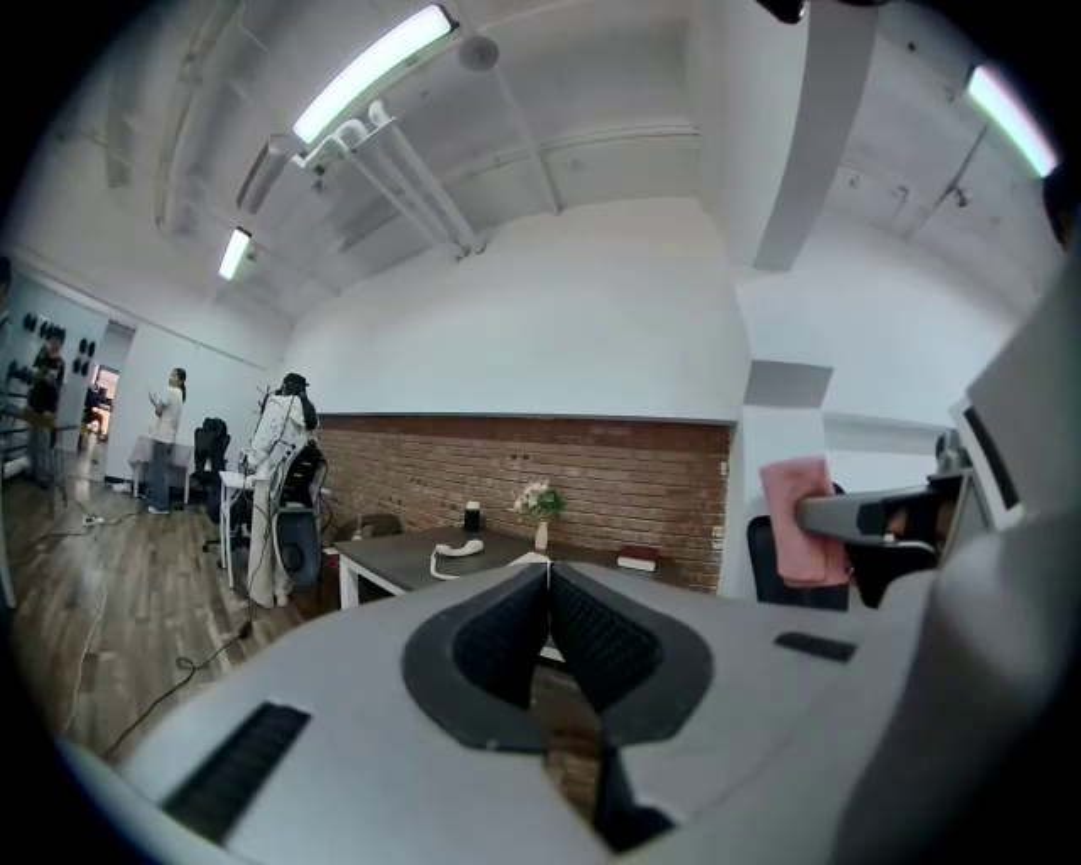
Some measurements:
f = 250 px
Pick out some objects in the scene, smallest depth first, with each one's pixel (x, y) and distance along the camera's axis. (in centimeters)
- red book: [642, 558]; 97.8 cm
- flower bouquet in vase: [537, 500]; 117.0 cm

